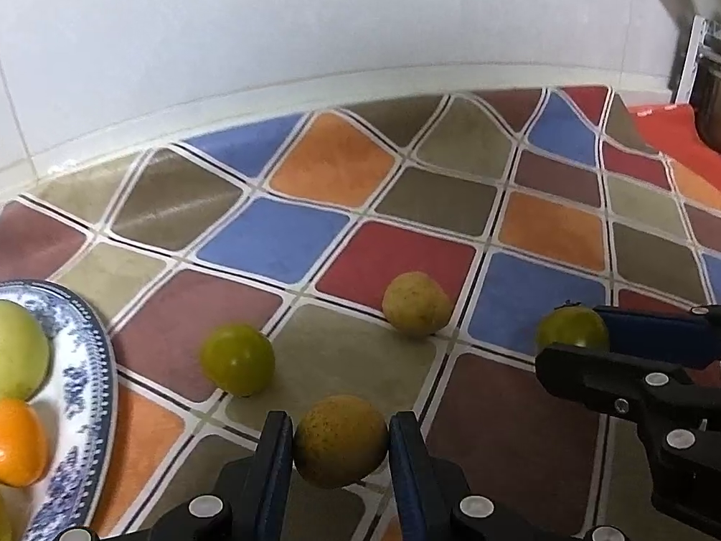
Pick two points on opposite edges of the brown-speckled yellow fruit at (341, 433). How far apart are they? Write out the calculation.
Actual size: about 2.6 cm
Opposite edges: (341, 394), (341, 487)
Size in pixels = 487 - 394 = 93 px
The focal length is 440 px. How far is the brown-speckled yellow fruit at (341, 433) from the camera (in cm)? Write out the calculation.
Depth = focal length * actual size / size in pixels = 440 * 2.6 / 93 = 12.3 cm
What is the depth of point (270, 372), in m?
0.17
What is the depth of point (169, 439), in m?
0.16
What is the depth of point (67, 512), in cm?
12.0
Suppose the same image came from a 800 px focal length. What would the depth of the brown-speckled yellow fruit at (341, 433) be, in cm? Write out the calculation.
Depth = focal length * actual size / size in pixels = 800 * 2.6 / 93 = 22.4 cm
